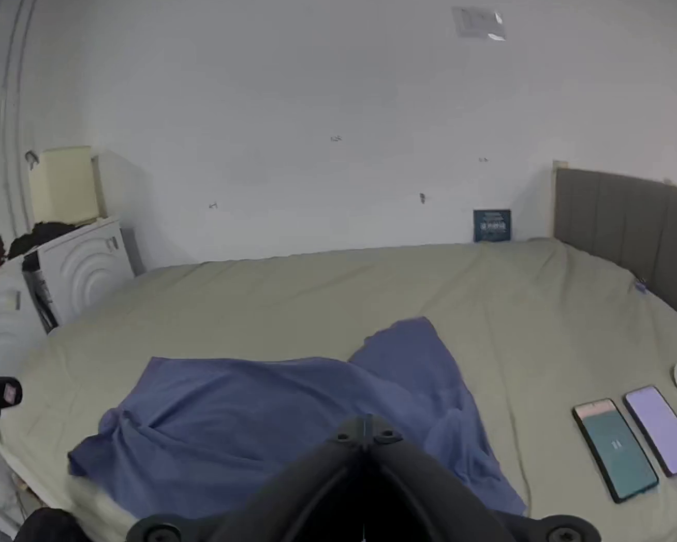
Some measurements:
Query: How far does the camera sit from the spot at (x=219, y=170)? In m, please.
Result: The depth is 1.29 m.
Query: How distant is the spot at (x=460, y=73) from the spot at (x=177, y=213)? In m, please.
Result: Looks like 1.50 m.
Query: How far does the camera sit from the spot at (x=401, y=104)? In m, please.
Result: 1.07 m.
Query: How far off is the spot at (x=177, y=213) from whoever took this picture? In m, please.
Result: Somewhere near 1.41 m.
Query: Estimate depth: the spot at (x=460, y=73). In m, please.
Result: I'd say 0.98 m.
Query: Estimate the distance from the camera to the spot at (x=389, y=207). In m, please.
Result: Maybe 1.23 m.
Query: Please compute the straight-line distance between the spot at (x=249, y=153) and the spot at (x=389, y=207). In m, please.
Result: Roughly 0.68 m in a straight line.
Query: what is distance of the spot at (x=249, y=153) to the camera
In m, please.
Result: Close to 1.25 m.
